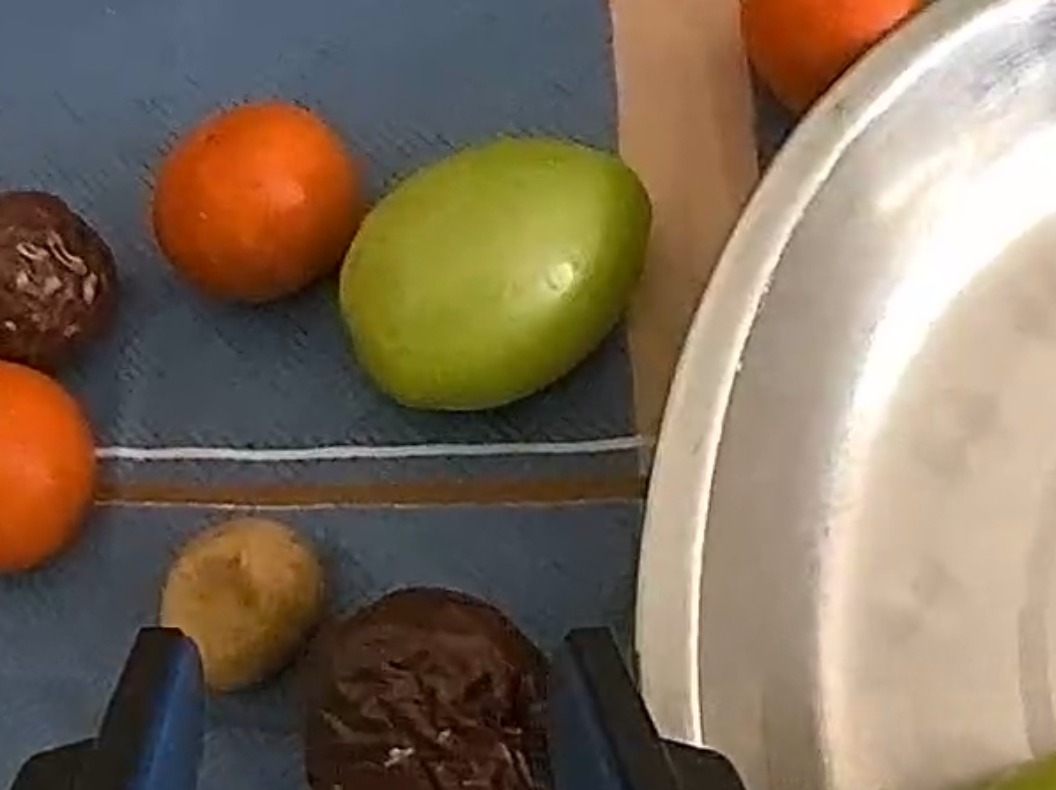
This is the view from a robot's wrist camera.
A gripper closing on the green fruit near (492,271) needs an opening of about 0.05 metres.
A grasp on the orange near (257,191) requires a jaw opening of about 0.04 metres.
Comparing how far the orange near (257,191) and the big wrinkled brown fruit near (423,741) are from the camera, the nearer is the big wrinkled brown fruit.
